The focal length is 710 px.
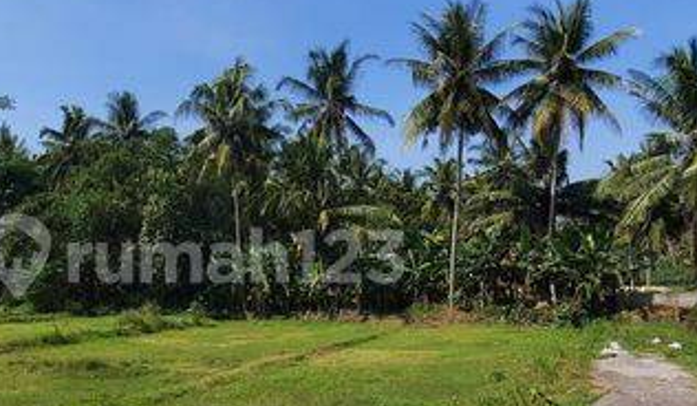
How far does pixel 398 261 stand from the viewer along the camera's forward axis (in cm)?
3166

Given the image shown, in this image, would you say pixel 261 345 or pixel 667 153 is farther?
pixel 667 153

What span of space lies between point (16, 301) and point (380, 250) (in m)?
17.4

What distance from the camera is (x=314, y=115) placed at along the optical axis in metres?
33.6

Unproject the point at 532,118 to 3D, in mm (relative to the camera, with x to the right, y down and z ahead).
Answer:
(6873, -3234, 30544)

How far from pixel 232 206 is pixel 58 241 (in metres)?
9.40

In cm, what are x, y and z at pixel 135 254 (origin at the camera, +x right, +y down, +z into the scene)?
(-1025, 247, 3268)

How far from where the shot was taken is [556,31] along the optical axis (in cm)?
2976

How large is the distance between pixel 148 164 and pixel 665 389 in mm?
29171

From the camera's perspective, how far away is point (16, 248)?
31640 millimetres

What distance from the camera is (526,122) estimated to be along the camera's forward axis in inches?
1219

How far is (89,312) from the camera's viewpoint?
32300 mm

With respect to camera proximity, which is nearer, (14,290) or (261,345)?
(261,345)

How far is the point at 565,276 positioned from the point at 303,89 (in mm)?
13714

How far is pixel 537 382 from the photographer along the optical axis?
1354 centimetres

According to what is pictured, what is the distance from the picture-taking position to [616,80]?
29.3 metres

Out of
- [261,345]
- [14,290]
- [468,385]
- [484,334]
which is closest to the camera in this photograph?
[468,385]

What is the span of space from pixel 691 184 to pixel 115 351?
2029 cm

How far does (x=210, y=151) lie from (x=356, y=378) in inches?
736

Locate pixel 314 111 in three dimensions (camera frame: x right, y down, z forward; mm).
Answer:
(-1809, -4183, 33641)

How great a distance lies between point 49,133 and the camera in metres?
41.2

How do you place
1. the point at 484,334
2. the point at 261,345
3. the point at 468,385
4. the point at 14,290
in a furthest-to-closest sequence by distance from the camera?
the point at 14,290 > the point at 484,334 > the point at 261,345 > the point at 468,385

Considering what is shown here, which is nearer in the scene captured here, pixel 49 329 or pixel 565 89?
pixel 49 329
